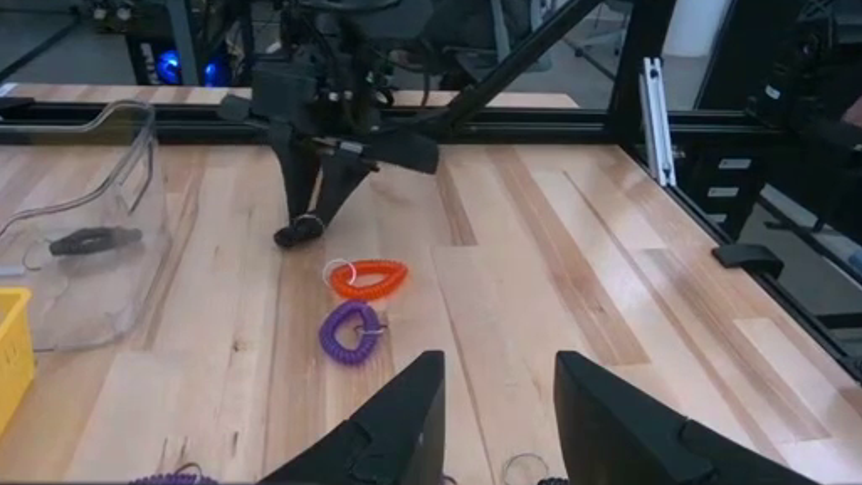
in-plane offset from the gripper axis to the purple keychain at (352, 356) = Left by 7.9 cm and down by 11.4 cm.
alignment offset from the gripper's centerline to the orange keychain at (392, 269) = Left by 6.1 cm and down by 8.3 cm.
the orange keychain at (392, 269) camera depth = 43.7 cm.
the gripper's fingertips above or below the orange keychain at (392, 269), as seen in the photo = Below.
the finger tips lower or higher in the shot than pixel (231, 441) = Higher.
